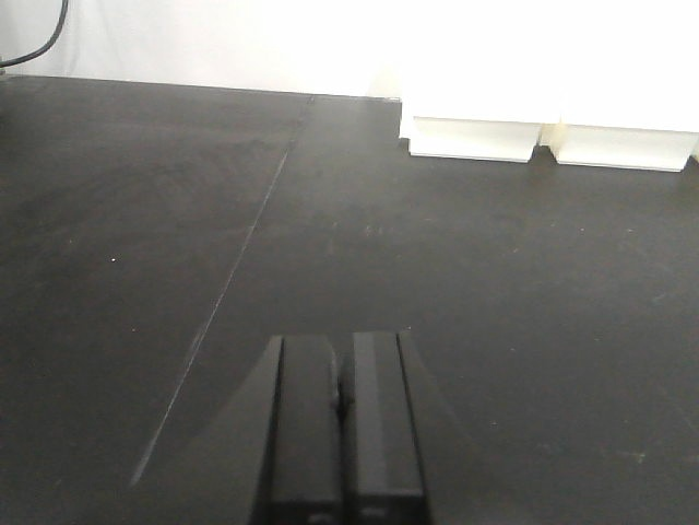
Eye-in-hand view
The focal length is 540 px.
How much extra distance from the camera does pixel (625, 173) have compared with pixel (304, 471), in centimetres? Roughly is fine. 50 centimeters
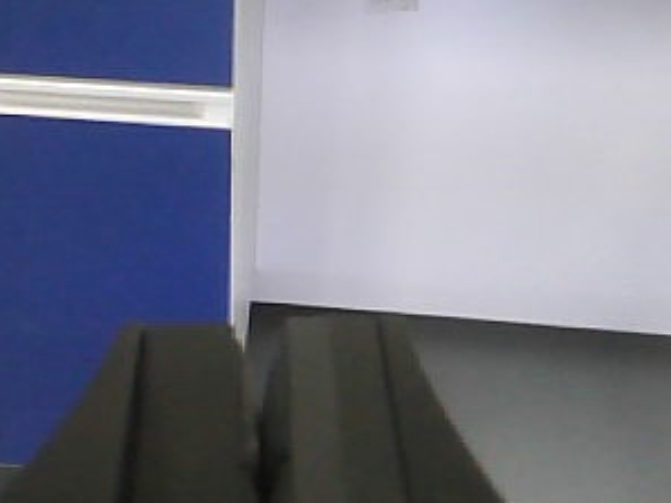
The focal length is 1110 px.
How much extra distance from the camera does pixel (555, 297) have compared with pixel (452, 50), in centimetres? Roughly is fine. 20 centimeters
